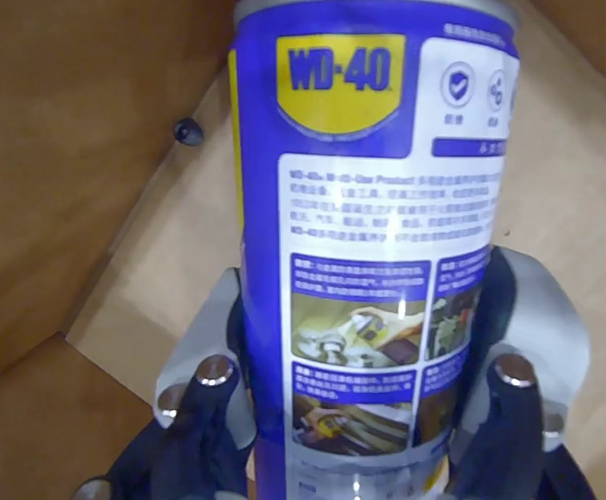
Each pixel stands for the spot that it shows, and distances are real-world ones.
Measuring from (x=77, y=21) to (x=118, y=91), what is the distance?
24mm

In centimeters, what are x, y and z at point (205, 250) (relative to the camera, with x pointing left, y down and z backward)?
(4.0, 0.1, -15.4)

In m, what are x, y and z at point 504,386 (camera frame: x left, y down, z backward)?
(-0.041, 0.029, -0.074)

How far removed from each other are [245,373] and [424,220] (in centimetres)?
6.1

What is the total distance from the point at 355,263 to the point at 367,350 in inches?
0.77

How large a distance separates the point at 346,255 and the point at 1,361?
0.502ft

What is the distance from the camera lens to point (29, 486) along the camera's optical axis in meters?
0.13

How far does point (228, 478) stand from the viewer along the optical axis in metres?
0.08

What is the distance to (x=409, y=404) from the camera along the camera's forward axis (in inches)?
3.24

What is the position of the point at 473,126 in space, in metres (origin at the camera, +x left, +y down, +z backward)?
(-0.029, -0.022, -0.066)

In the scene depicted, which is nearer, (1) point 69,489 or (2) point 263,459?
(2) point 263,459

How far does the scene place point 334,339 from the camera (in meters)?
0.08

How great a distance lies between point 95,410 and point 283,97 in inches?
6.47

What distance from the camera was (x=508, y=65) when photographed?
0.07m

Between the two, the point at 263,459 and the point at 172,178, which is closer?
the point at 263,459

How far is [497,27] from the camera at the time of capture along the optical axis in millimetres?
64

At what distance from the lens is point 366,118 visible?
0.204 feet

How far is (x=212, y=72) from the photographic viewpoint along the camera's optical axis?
0.417 feet

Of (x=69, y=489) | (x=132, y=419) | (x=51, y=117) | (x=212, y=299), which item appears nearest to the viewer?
(x=51, y=117)

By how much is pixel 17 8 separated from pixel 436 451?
121 mm

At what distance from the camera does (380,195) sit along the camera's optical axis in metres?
0.07

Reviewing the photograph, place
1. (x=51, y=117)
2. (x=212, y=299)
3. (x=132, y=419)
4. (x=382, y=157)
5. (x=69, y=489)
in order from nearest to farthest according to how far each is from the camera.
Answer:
1. (x=382, y=157)
2. (x=51, y=117)
3. (x=212, y=299)
4. (x=69, y=489)
5. (x=132, y=419)
